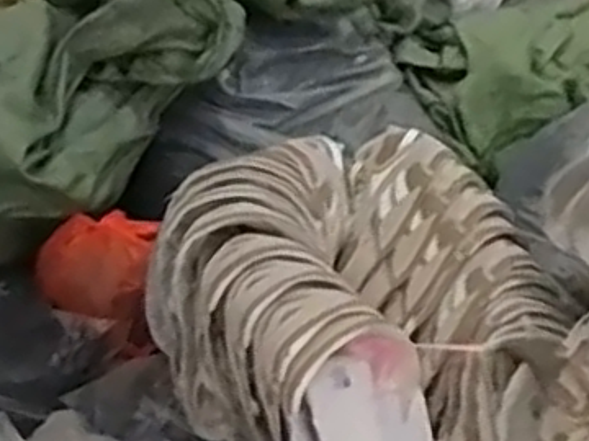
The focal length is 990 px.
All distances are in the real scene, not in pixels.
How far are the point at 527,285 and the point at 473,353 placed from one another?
0.330 feet

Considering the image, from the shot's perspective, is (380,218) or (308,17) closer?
(380,218)

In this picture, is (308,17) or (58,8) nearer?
(58,8)

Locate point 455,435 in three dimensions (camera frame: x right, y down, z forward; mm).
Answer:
(155, 210, 978)

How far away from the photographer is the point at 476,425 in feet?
3.211

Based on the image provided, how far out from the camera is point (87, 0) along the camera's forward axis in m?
1.398

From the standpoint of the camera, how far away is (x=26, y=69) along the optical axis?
126.4cm

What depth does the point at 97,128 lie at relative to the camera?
1.281 metres

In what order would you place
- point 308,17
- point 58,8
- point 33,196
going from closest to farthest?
point 33,196 → point 58,8 → point 308,17

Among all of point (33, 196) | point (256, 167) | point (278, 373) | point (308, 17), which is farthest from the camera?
point (308, 17)

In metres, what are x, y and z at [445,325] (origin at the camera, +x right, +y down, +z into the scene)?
(0.153, 0.109, 1.042)

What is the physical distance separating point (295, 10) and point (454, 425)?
754 millimetres

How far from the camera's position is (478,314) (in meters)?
1.024

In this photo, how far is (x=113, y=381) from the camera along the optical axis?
1117mm

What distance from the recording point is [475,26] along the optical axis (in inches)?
71.05

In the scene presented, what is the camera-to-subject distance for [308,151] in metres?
1.145

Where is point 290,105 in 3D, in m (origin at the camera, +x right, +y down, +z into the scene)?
(-0.009, -0.168, 1.483)

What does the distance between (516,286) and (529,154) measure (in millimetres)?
482

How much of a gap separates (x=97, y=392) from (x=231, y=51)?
522 millimetres

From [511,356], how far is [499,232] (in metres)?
0.135

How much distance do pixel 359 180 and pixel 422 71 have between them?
1.737 ft

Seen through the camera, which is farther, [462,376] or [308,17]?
[308,17]

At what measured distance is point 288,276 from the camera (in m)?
0.962
